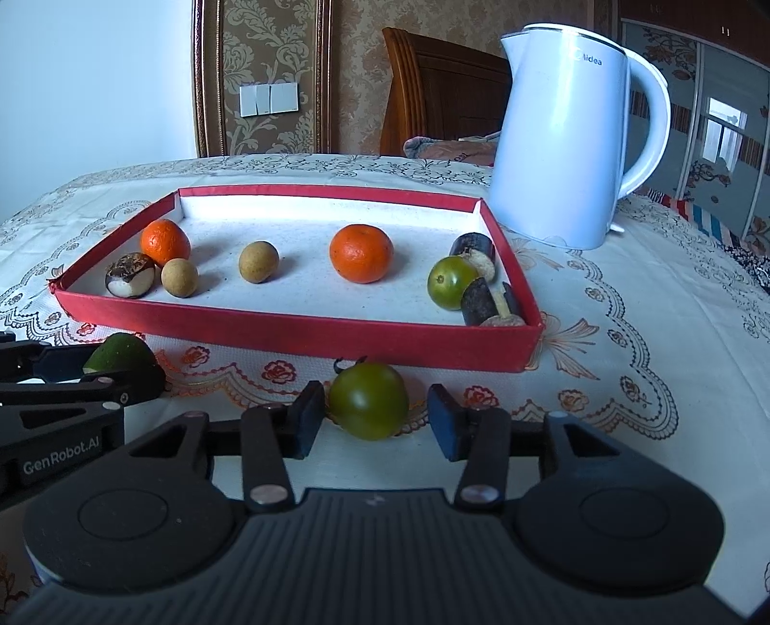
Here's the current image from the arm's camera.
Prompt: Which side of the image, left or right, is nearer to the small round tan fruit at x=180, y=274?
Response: Left

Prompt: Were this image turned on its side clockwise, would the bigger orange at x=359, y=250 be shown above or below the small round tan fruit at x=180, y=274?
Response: Below

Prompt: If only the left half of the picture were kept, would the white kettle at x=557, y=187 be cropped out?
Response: Yes

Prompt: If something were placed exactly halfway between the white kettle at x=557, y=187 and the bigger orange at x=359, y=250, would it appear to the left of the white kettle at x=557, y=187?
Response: Yes

